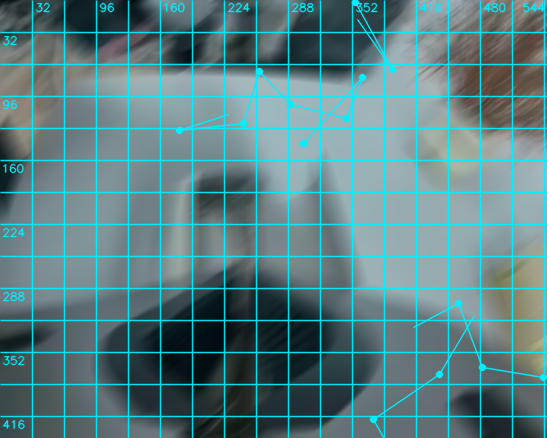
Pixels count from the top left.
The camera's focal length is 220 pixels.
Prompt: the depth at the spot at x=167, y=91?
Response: 195 mm.

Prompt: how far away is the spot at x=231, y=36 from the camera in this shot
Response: 1496 mm.

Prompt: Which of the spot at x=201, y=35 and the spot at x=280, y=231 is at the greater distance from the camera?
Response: The spot at x=280, y=231.

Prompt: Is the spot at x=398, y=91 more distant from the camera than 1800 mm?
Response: No.

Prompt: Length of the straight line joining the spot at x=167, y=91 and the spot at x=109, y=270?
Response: 197 mm.

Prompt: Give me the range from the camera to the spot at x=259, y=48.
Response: 1215 mm.

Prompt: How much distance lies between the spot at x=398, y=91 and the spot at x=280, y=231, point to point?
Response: 949 mm.

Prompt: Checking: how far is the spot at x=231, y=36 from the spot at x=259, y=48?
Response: 604 mm.

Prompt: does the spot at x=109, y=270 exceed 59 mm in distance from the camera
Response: Yes.

